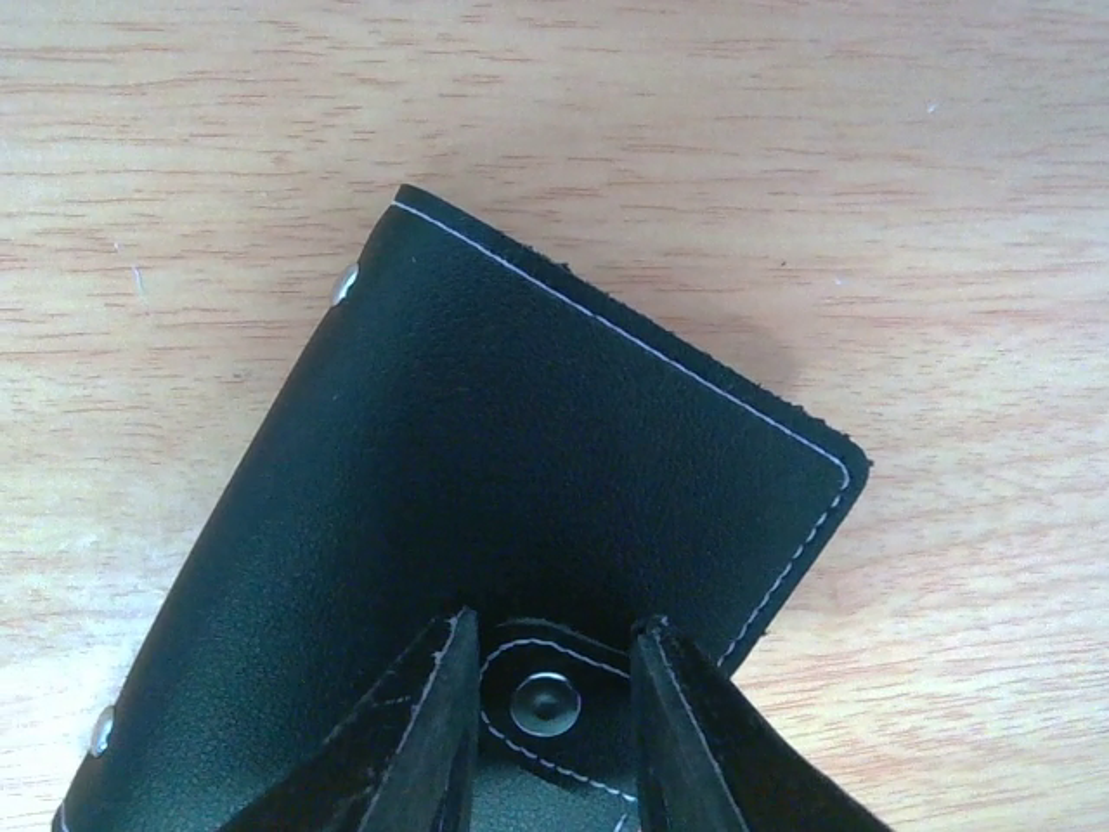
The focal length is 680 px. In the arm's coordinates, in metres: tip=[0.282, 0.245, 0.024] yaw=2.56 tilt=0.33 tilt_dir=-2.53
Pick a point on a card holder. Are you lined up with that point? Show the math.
Card holder: pixel (520, 451)
Going straight down, the gripper lands at: (553, 650)
Gap right in the picture ≈ -0.004 m
Gap up in the picture ≈ 0.028 m
Picture right, in the arm's axes = (cos(yaw), sin(yaw)) = (cos(2.56), sin(2.56)) = (-0.836, 0.549)
Picture up, in the arm's axes = (-sin(yaw), cos(yaw)) = (-0.549, -0.836)
Move = gap right × picture right + gap up × picture up = -0.004 × (-0.836, 0.549) + 0.028 × (-0.549, -0.836) = (-0.012, -0.026) m
New position = tip + move = (0.282, 0.245) + (-0.012, -0.026) = (0.270, 0.219) m
Length of the move = √((-0.012)² + (-0.026)²) = 0.029 m
Lined up (within 0.02 m)? 0.029 ≥ 0.02, so no
